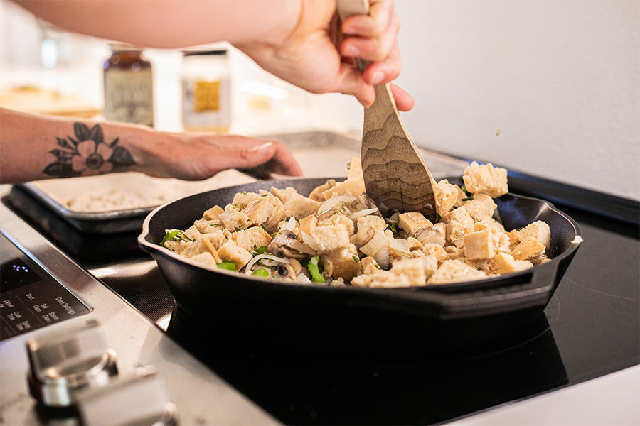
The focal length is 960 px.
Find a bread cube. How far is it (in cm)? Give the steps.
Position in the image: (455, 272)
Endpoints: (431, 275), (483, 271)
Apparent size = sqrt((483 - 431)**2 + (275 - 271)**2) = 52 px
Physical size ~ 3.5 cm
Distance from the camera = focal length * physical size / apparent size = 960 * 3.5 / 52 = 64.6 cm
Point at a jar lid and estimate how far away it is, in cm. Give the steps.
Position in the image: (205, 52)
Endpoints: (182, 53), (226, 51)
Apparent size = sqrt((226 - 182)**2 + (53 - 51)**2) = 44 px
Physical size ~ 6.2 cm
Distance from the camera = focal length * physical size / apparent size = 960 * 6.2 / 44 = 135.3 cm
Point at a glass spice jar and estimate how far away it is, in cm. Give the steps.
Position in the image: (128, 86)
Endpoints: (123, 43), (133, 122)
Apparent size = sqrt((133 - 123)**2 + (122 - 43)**2) = 80 px
Physical size ~ 10.9 cm
Distance from the camera = focal length * physical size / apparent size = 960 * 10.9 / 80 = 130.8 cm
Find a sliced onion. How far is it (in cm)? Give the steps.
Position in the image: (263, 257)
Endpoints: (244, 265), (288, 259)
Apparent size = sqrt((288 - 244)**2 + (265 - 259)**2) = 44 px
Physical size ~ 3.1 cm
Distance from the camera = focal length * physical size / apparent size = 960 * 3.1 / 44 = 67.6 cm
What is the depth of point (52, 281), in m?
0.732
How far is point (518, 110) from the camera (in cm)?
101.5
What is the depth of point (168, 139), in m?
0.974
